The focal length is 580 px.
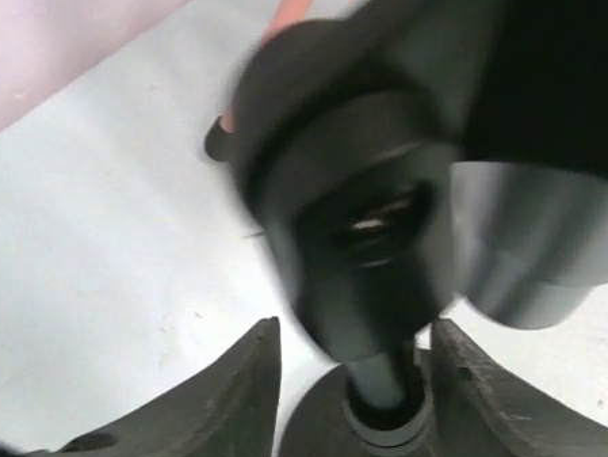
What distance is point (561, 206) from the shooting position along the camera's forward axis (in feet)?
0.224

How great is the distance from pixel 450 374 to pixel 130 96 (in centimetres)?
36.7

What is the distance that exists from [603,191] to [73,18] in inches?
17.31

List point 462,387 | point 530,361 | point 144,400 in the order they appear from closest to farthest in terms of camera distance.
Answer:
point 462,387 < point 530,361 < point 144,400

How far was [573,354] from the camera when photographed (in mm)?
270

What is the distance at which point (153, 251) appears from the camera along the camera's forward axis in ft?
1.163

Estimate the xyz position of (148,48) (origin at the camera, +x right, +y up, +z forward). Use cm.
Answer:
(-11.4, 13.3, 45.1)

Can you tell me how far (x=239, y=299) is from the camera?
32.6 centimetres

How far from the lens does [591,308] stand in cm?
27.9

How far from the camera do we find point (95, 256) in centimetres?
36.1

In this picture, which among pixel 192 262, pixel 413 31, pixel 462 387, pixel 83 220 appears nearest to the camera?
pixel 413 31

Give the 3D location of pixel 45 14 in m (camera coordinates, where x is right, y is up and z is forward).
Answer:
(-0.173, 0.144, 0.418)

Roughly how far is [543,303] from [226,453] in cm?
5.5

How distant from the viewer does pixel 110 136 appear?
411mm

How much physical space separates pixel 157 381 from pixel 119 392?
0.021 m

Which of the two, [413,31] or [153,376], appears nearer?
[413,31]

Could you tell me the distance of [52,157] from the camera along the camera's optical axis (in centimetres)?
41.1

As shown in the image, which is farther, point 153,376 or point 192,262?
point 192,262

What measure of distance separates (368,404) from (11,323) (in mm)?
284

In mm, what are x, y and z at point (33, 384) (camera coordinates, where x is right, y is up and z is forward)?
(-145, -84, 325)

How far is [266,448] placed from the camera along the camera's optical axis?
0.411ft

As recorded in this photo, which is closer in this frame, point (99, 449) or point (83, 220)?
point (99, 449)
